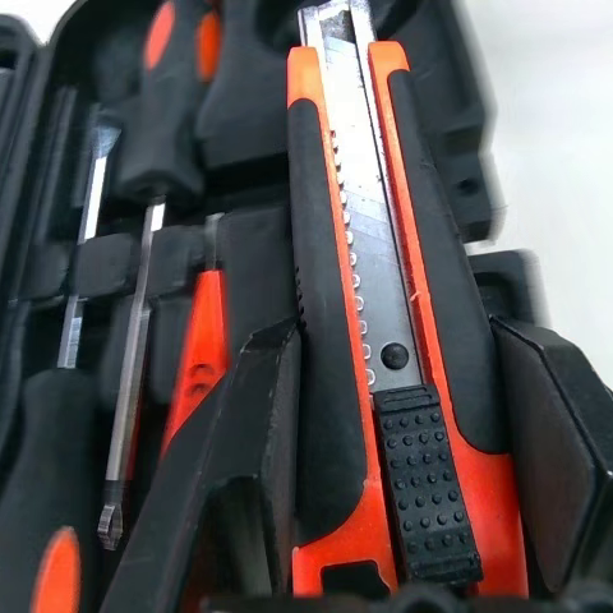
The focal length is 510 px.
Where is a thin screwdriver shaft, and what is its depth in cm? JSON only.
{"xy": [109, 529], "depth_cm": 11.4}
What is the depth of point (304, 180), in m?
0.121
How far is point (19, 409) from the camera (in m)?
0.127
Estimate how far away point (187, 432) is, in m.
0.069
